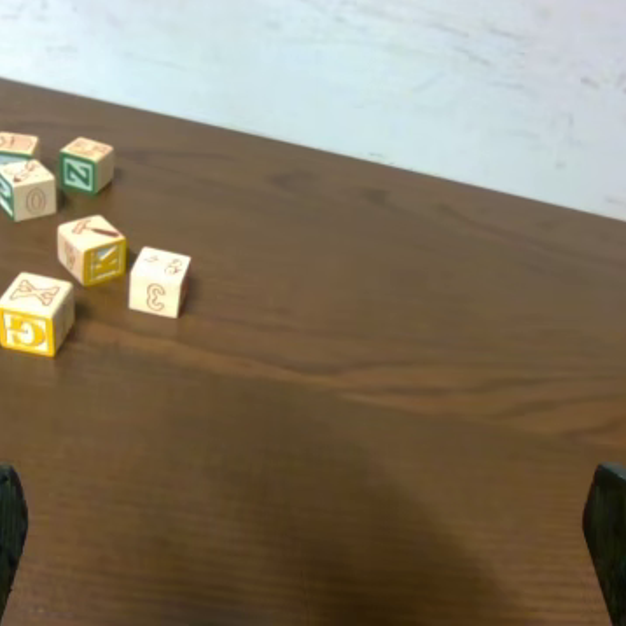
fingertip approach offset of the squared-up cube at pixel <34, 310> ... 7.5 in.
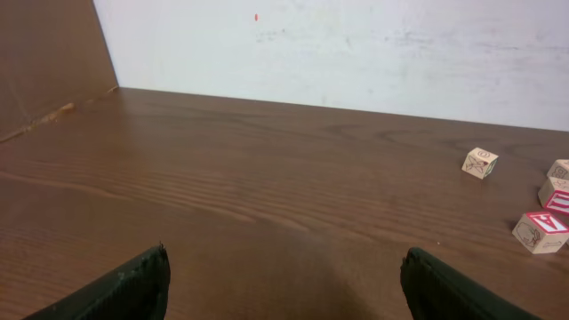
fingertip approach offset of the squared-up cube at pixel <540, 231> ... 6.1 in.
